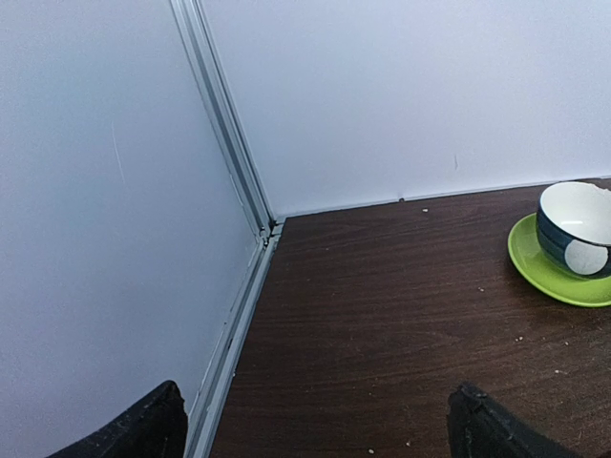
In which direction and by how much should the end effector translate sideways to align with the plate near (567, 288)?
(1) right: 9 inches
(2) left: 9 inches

1

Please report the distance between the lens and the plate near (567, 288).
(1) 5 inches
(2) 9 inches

2

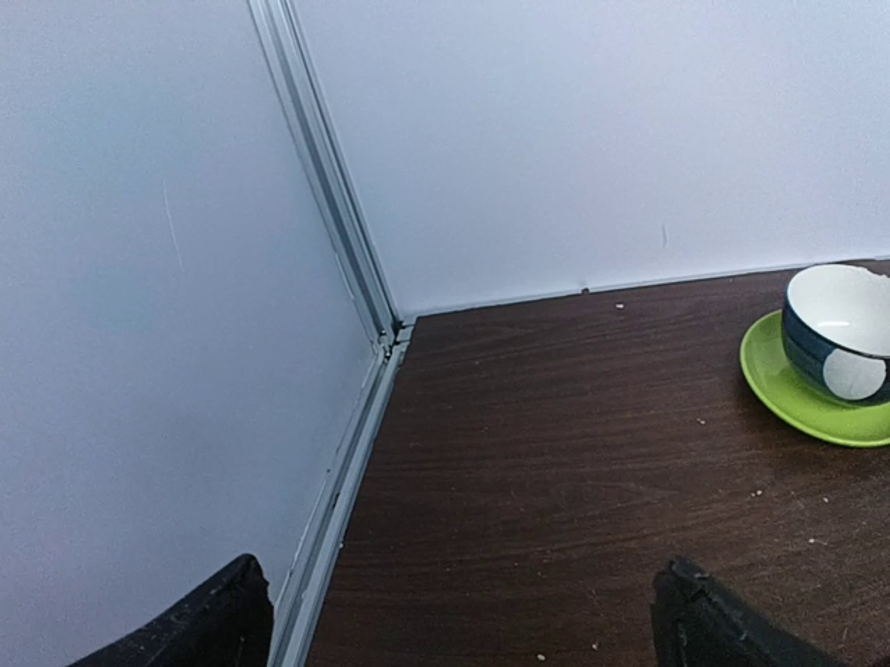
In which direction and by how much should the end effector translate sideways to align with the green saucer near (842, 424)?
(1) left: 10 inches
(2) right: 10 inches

2

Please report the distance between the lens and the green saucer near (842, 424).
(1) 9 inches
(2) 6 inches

1

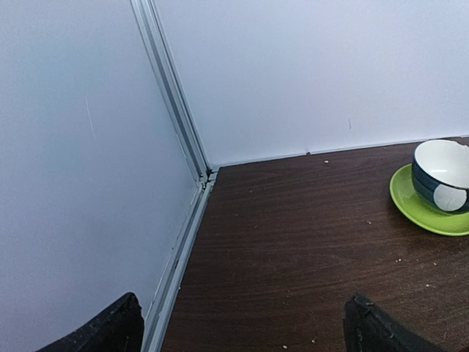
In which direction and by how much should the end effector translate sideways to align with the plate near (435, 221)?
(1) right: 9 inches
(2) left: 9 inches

1

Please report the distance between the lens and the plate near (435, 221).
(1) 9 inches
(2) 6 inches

1

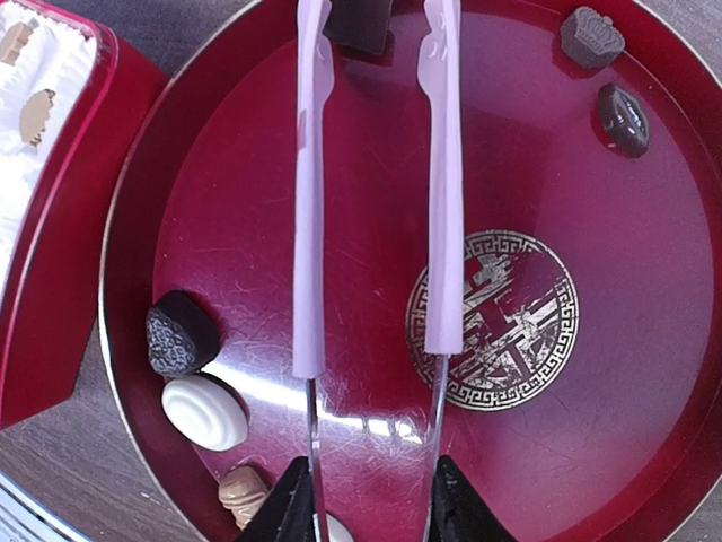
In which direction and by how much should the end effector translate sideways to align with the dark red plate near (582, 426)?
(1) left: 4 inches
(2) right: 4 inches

2

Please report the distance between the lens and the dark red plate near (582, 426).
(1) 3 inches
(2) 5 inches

2

